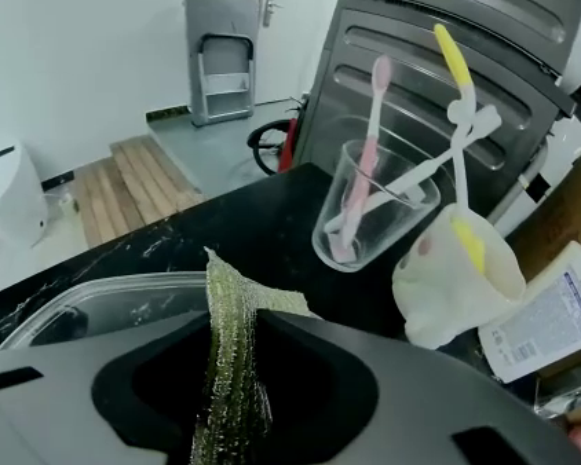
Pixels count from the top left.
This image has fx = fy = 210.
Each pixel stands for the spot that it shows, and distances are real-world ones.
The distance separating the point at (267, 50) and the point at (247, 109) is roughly 0.663 metres.
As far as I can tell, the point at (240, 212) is 0.212 metres from the camera.
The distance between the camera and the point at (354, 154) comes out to 0.173 metres.
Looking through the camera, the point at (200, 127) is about 1.439 metres away.
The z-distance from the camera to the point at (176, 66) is 1.117 metres.
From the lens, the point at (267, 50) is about 1.545 metres away.
